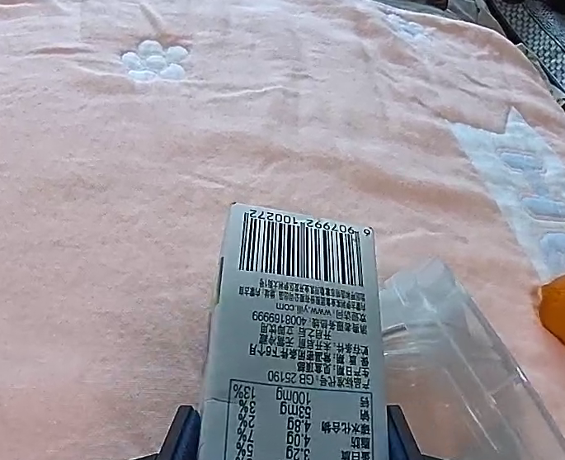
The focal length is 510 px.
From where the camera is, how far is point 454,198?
0.260m

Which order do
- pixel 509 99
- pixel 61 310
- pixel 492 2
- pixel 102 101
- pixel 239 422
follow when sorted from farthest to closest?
1. pixel 492 2
2. pixel 509 99
3. pixel 102 101
4. pixel 61 310
5. pixel 239 422

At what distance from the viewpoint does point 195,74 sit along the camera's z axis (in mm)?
273

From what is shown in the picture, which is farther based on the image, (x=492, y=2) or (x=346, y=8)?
(x=492, y=2)

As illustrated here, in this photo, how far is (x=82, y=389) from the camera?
0.153m

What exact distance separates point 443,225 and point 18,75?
0.239m

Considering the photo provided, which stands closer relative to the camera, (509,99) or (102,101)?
(102,101)

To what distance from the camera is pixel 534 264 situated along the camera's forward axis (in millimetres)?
248

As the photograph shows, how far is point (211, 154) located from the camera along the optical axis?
23.5 centimetres

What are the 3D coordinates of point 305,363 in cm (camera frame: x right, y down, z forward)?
(0.5, 2.9, 10.8)

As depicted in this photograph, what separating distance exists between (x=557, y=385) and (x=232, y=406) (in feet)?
0.572

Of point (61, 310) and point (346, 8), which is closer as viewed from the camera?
point (61, 310)

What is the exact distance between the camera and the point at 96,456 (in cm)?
14.1

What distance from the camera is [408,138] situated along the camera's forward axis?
282mm

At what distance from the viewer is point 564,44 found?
950mm

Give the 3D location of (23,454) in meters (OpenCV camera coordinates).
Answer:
(-0.083, 0.069, 0.134)

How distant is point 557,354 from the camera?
212 mm

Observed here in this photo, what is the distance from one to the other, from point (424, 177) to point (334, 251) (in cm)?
15.3

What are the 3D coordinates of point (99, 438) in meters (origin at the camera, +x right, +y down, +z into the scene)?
(-0.059, 0.065, 0.145)

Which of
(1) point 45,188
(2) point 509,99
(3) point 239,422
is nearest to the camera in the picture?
(3) point 239,422

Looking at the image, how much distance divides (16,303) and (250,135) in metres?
0.137

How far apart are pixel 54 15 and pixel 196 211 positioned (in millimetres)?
192

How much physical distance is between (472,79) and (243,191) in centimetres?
23.1
